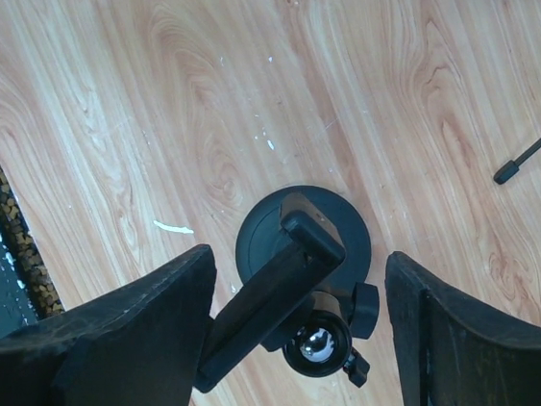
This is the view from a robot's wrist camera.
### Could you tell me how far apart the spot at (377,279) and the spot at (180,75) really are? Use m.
0.238 m.

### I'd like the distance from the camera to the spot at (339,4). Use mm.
338 mm.

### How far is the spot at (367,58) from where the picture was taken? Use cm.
34.0 cm.

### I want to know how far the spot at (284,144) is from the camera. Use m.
0.347 m.

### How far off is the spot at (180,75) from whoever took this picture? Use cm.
34.8 cm.

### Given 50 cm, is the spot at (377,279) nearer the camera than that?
Yes.

